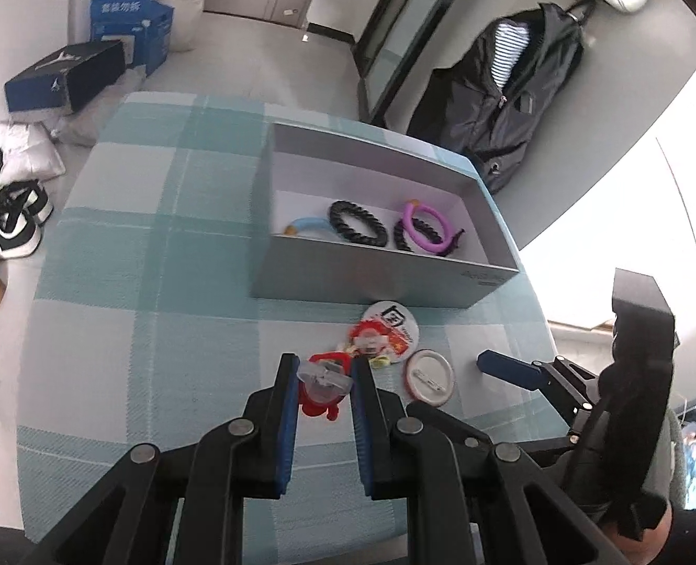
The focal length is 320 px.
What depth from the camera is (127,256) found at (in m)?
0.165

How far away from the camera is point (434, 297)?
0.753 feet

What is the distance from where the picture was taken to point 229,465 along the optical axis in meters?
0.061

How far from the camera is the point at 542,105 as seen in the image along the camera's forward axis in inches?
16.20

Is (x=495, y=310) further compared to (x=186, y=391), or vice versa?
(x=495, y=310)

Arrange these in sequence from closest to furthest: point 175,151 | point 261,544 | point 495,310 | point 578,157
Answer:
point 261,544 → point 175,151 → point 495,310 → point 578,157

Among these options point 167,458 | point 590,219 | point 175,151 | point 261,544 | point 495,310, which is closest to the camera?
point 167,458

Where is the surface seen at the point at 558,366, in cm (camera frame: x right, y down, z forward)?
(16.2, 6.3, 20.3)

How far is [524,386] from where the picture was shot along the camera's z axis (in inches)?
8.11

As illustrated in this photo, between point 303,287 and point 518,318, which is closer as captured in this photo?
point 303,287

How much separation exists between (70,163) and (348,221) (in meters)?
0.861

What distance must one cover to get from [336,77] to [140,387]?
1726 millimetres

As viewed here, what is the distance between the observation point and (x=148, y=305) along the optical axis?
0.158 m

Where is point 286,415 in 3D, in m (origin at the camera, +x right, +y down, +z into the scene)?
(-0.016, 0.037, 0.082)

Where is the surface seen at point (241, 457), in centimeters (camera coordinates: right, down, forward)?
(-2.5, 4.3, 6.8)

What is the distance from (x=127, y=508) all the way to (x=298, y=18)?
2.570 metres

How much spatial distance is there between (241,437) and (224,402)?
0.310 feet

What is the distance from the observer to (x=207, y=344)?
0.539 feet

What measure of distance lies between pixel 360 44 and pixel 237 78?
1.071 metres

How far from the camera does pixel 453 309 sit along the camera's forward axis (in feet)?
0.843

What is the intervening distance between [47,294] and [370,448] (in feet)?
0.633

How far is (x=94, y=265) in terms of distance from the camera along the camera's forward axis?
15.2 centimetres

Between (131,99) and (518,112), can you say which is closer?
(131,99)
